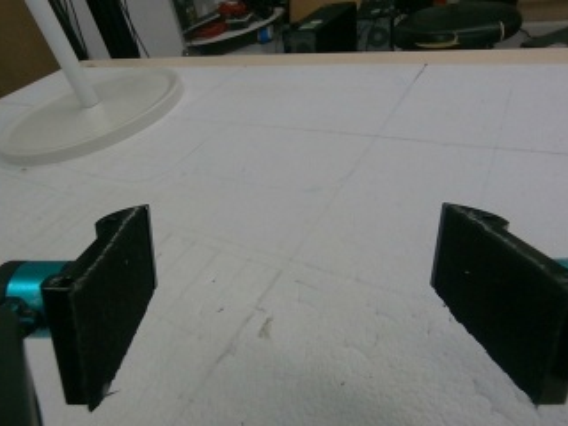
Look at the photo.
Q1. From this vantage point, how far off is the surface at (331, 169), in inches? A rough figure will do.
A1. 10 in, roughly.

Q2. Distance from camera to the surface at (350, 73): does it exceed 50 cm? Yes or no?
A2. no

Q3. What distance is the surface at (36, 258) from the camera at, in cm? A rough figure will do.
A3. The camera is 23 cm from the surface at (36, 258).

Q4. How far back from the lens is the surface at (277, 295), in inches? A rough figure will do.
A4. Somewhere near 7 in.

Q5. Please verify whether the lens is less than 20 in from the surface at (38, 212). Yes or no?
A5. yes

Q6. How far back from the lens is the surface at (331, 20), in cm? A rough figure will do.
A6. Around 151 cm.

